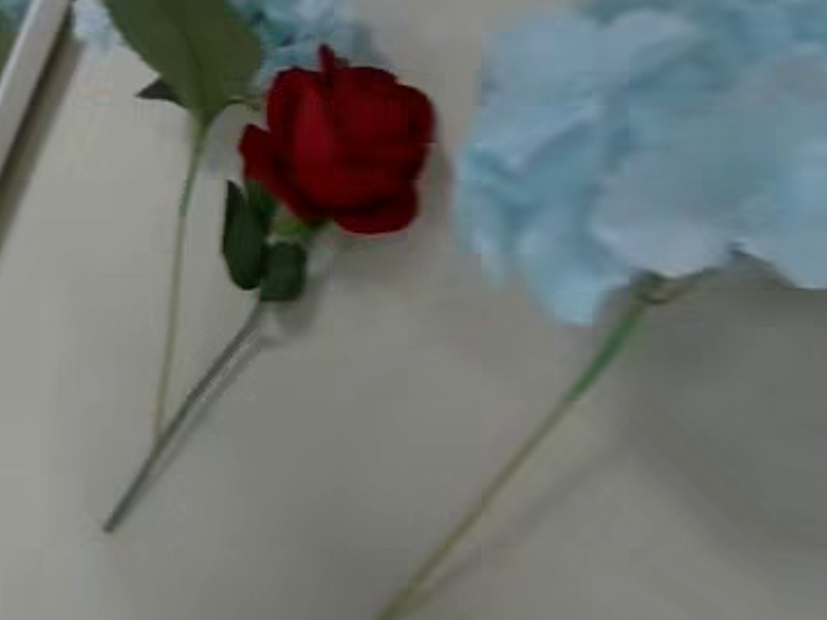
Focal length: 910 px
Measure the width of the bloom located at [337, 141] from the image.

7.3 cm

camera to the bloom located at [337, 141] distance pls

38.5 cm

